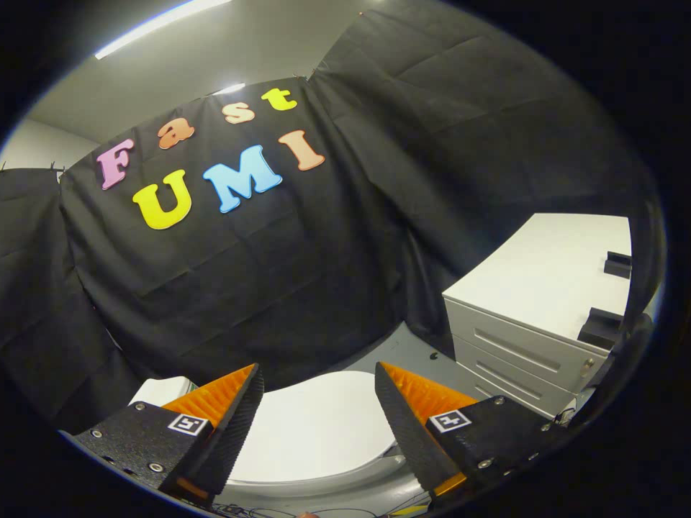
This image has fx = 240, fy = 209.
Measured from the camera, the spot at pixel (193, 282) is 963mm away.
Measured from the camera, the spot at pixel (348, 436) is 313mm away.
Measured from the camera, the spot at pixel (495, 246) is 800mm away.
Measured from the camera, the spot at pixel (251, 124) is 1114mm away.
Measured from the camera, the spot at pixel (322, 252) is 1188mm away.
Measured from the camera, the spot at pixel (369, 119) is 1019mm away.
